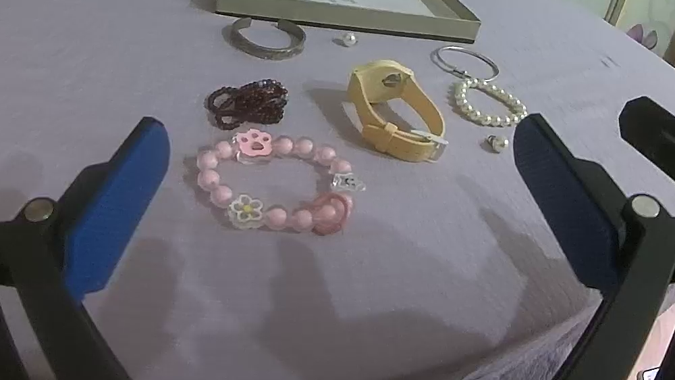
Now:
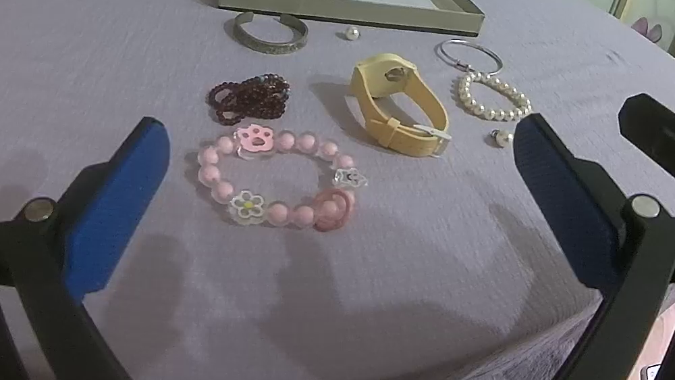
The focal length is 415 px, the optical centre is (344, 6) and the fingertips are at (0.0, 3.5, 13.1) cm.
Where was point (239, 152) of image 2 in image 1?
[238, 157]
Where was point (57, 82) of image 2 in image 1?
[53, 88]
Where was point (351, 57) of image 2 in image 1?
[348, 63]
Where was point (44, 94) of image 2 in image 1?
[40, 100]
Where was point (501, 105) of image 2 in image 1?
[496, 111]
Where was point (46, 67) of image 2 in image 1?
[42, 75]
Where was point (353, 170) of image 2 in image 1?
[350, 175]
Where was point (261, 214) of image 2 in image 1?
[260, 218]
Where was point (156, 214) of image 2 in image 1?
[152, 218]
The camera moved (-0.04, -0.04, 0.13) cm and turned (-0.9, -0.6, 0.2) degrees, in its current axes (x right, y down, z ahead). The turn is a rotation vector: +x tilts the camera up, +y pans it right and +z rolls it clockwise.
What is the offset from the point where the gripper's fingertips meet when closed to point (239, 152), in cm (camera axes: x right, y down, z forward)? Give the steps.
In image 1: (238, 157)
Lens distortion: small
With the camera's turn undone = (238, 157) rotated by (0.9, 0.6, -0.2) degrees = (244, 150)
Shift in x = 244 − 239 = 5 px, too small to triangulate
Estimated depth ≈ 22.1 cm
Right of the camera ≈ -6.0 cm
Down from the camera ≈ 8.4 cm
From the fingertips = (right, down, depth) − fingertips = (-6.0, 8.4, 22.1) − (0.0, 3.5, 13.1) = (-6.0, 4.9, 9.0) cm
Between the fingers? no
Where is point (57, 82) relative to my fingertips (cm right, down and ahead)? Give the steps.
In image 1: (53, 88)
Lens distortion: too large to triangulate
Estimated depth ≈ 22.8 cm
Right of the camera ≈ -19.5 cm
Down from the camera ≈ 5.2 cm
From the fingertips = (right, down, depth) − fingertips = (-19.5, 5.2, 22.8) − (0.0, 3.5, 13.1) = (-19.5, 1.7, 9.7) cm
Between the fingers? no
